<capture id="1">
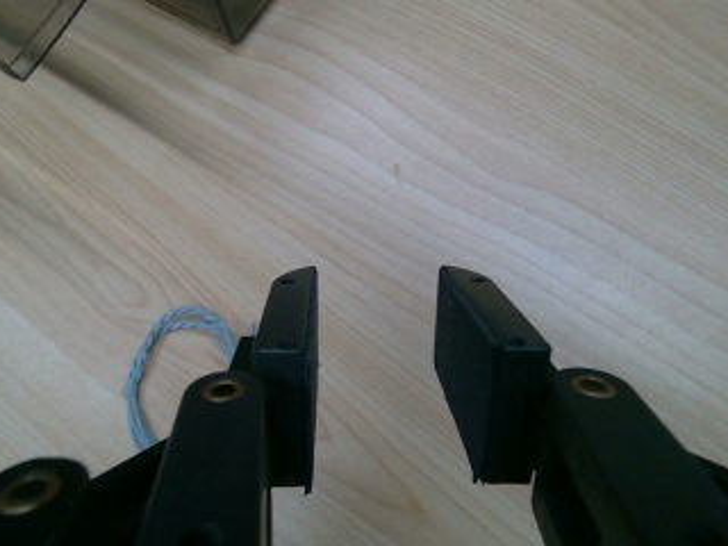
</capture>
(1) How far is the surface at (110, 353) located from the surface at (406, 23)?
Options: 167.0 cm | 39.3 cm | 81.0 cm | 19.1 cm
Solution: 19.1 cm
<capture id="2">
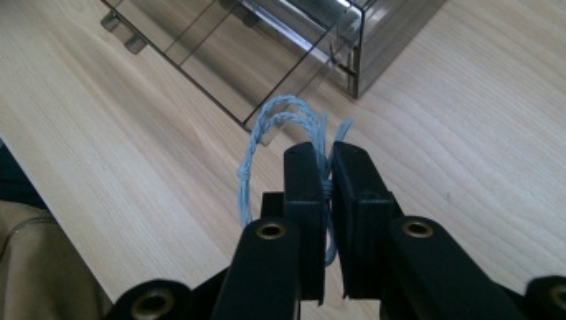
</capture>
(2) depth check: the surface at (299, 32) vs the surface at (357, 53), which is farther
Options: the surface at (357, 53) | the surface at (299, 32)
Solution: the surface at (299, 32)
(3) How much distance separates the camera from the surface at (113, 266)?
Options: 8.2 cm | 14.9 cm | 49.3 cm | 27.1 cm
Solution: 27.1 cm
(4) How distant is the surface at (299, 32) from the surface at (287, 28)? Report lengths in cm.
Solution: 1.1 cm
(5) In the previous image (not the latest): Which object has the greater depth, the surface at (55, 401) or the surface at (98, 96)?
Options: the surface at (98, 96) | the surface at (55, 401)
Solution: the surface at (98, 96)
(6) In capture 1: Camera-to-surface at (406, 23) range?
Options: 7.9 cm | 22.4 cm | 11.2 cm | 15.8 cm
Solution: 22.4 cm
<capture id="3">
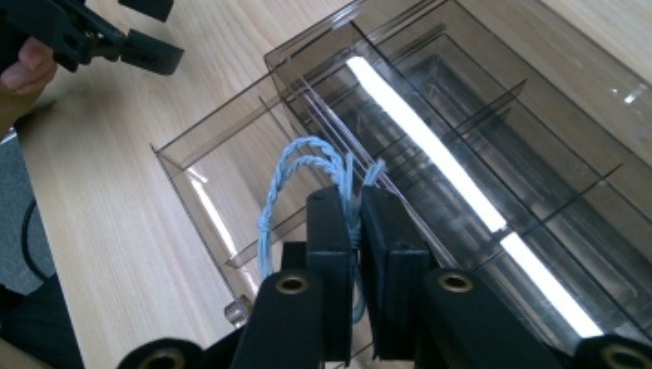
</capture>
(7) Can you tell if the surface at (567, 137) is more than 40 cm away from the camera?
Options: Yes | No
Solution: No
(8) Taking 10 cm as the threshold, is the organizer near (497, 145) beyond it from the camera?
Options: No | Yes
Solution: Yes
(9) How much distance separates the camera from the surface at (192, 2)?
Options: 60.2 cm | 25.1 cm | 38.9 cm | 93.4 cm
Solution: 38.9 cm
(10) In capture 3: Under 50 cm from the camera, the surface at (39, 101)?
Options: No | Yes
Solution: Yes
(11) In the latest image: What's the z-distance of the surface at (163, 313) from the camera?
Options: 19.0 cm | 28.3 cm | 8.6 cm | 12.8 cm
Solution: 28.3 cm
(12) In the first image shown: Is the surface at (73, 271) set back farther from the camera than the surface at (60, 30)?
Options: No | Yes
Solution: Yes
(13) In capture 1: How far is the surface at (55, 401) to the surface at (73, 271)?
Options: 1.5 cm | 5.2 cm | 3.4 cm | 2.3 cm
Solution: 5.2 cm
